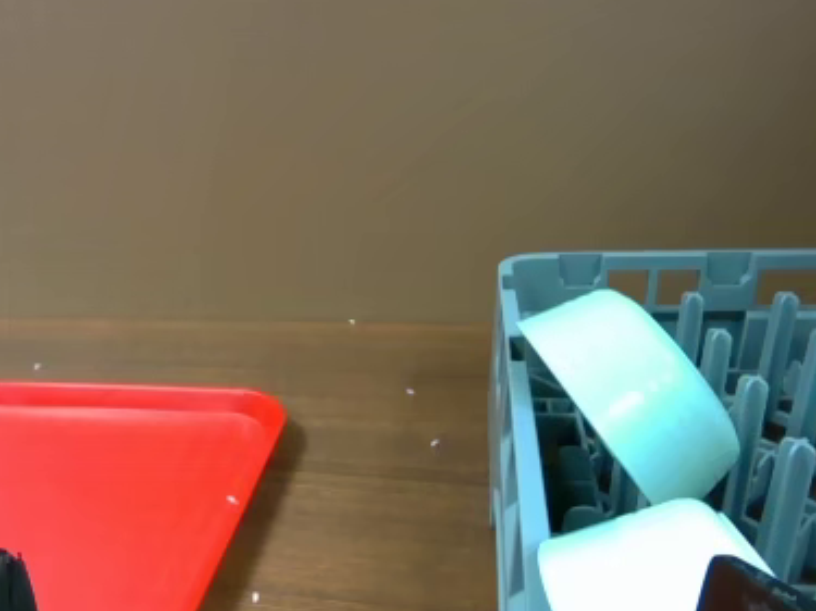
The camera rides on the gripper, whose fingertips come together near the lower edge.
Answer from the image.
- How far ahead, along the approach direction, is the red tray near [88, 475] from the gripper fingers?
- approx. 30.2cm
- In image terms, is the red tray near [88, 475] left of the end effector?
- yep
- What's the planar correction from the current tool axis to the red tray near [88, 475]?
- left 17.7cm and down 20.5cm
